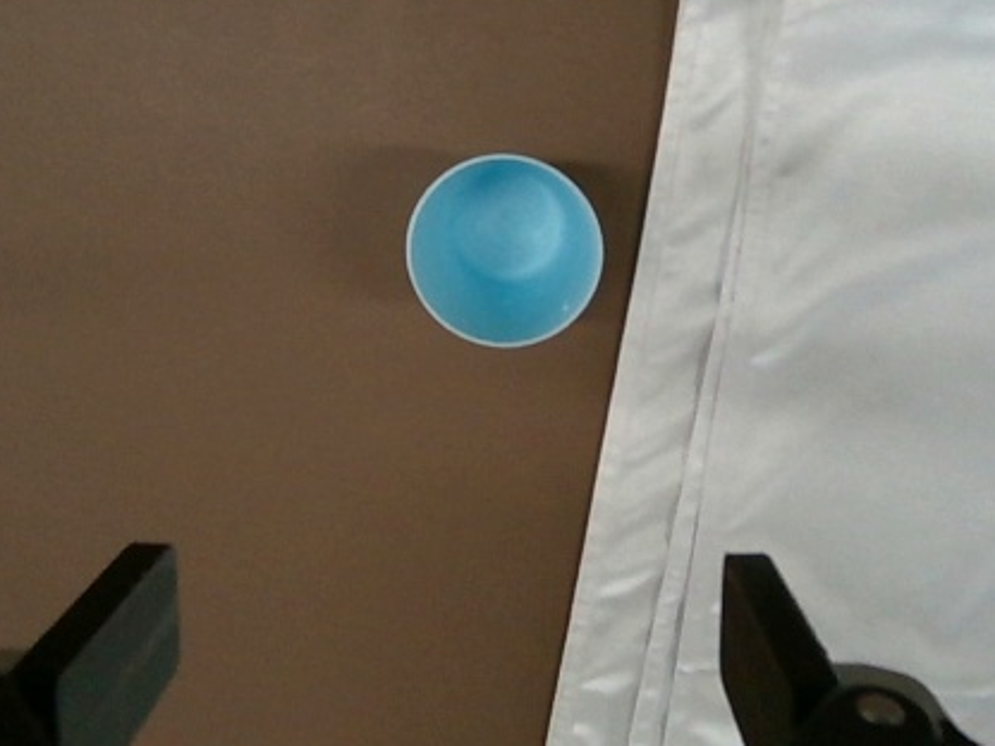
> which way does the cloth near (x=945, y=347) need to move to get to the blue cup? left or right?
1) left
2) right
1
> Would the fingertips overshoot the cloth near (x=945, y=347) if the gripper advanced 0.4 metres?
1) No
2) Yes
2
